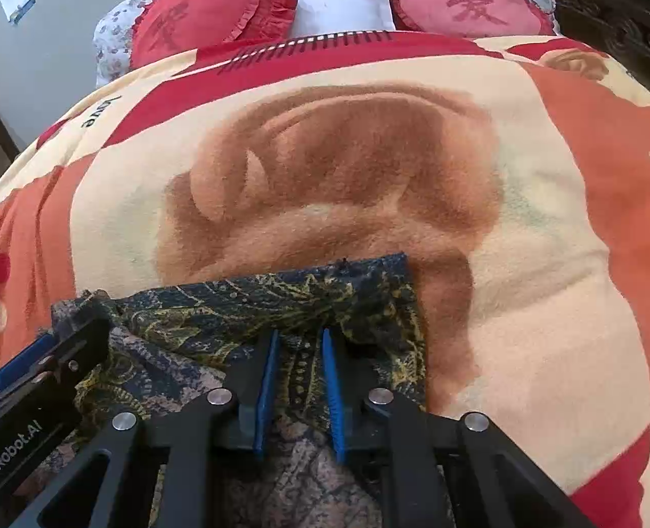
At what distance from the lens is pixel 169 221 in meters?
0.139

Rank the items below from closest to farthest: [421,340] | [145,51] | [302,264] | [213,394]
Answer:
[213,394] → [421,340] → [302,264] → [145,51]

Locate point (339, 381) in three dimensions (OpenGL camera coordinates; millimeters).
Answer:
(4, -33, -83)

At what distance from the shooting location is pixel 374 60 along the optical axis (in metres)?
0.170

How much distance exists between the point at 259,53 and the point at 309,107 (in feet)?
0.552

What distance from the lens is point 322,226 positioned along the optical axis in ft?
0.398

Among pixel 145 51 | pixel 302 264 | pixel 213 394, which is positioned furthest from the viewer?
pixel 145 51

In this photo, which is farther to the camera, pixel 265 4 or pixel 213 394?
pixel 265 4

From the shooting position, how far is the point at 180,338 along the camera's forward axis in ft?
0.354

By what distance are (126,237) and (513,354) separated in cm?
18.6

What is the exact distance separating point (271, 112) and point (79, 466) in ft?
0.521

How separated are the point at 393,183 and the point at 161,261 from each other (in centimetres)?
11.1

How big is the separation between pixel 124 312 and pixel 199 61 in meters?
0.313

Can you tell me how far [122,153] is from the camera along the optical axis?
0.543 feet

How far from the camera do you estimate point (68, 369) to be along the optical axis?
0.271 ft

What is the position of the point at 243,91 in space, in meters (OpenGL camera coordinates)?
(-0.049, 0.106, -0.168)

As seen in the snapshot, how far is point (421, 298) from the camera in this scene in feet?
0.352

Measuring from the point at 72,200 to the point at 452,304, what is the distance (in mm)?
230

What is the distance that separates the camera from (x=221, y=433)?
6.4 cm

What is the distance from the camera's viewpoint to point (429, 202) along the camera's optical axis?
4.49 inches

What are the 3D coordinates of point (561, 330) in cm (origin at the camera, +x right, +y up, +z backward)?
(9.3, -2.6, -9.5)

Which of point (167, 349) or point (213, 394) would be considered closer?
point (213, 394)
